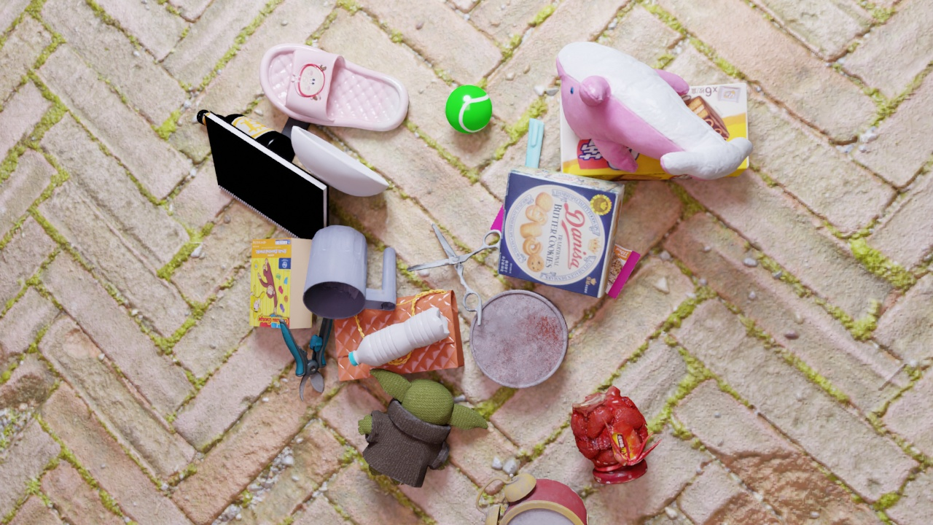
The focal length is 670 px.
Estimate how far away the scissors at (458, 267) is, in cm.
91.6
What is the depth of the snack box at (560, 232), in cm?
86.5
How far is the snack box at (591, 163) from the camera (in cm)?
86.7
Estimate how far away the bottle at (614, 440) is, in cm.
84.9
